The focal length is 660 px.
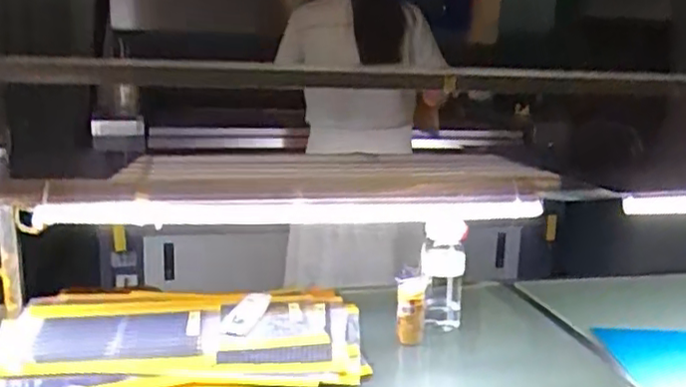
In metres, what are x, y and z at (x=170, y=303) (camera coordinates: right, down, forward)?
(-0.334, 0.213, 1.277)

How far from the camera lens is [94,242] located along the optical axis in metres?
1.844

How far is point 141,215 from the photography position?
0.996 metres

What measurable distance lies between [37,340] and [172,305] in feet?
0.808

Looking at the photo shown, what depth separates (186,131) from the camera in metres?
1.743

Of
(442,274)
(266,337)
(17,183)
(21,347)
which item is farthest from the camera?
(442,274)

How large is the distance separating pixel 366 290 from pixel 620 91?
2.330ft

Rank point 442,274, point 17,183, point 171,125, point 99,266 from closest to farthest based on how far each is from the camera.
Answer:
point 17,183 < point 442,274 < point 171,125 < point 99,266

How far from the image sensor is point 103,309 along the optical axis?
125.6cm

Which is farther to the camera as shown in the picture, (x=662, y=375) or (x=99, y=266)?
(x=99, y=266)

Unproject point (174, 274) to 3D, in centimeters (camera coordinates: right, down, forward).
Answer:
(-47.5, 23.0, 186.8)

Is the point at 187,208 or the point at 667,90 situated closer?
the point at 187,208

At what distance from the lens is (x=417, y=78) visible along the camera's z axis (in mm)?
1160

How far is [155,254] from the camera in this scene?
181.4 cm

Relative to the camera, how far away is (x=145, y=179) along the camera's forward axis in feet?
3.490

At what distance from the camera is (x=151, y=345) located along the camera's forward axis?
3.767 feet

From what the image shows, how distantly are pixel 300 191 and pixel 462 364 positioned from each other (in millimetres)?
460

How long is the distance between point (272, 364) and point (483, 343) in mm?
452

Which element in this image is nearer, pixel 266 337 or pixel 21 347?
pixel 21 347

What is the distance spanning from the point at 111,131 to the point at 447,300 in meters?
0.881

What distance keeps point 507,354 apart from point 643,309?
981 mm

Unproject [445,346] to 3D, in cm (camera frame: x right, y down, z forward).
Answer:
(20.2, 30.2, 130.5)

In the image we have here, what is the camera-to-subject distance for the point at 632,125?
5.021 ft
